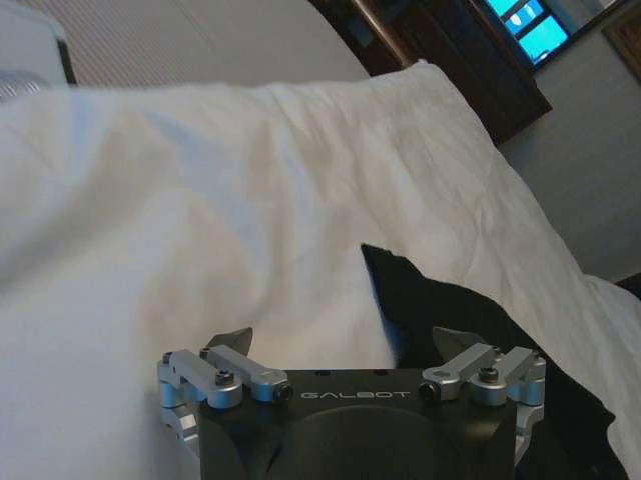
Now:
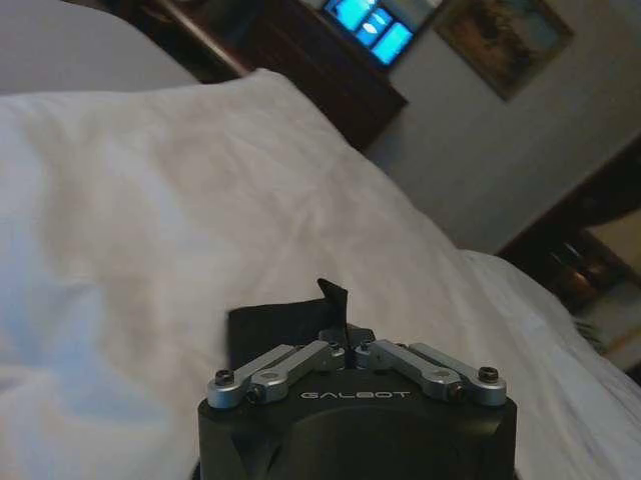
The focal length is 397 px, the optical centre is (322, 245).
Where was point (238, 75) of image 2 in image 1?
[402, 65]
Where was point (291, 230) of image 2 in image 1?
[477, 226]
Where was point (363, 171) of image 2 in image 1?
[509, 177]
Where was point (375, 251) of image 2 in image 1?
[526, 258]
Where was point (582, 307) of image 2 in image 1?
out of view
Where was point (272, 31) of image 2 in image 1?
[424, 17]
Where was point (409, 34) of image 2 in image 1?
[564, 32]
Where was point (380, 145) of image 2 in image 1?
[506, 147]
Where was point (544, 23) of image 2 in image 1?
out of view
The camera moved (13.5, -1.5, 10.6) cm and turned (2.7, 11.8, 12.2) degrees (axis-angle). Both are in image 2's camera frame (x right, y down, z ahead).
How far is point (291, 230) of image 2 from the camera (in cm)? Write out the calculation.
In image 1: (477, 226)
Lens distortion: small
Without the rotation = (477, 226) rotated by (-2.7, -11.8, -12.2) degrees = (384, 223)
Shift in x = 384 - 291 = 93 px
Pixels from centre = 384 - 322 = 62 px
Depth = (focal length * move right - pixels from centre * move ahead) / shift = (397 * 13.5 - 62 * 10.6) / 93 = (5359.5 - 657.2) / 93 = 4702.3 / 93 = 50.6 cm
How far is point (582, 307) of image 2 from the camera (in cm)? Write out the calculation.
In image 1: out of view, so can't triangulate
Depth by eye: about 234.4 cm
